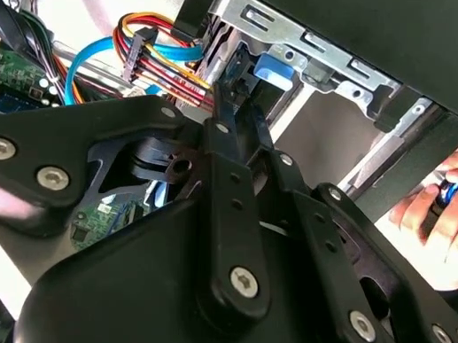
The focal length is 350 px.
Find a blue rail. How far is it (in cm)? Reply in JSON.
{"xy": [272, 70], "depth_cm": 14.3}
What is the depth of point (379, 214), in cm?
16.8
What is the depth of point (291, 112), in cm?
16.2
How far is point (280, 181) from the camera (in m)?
0.109
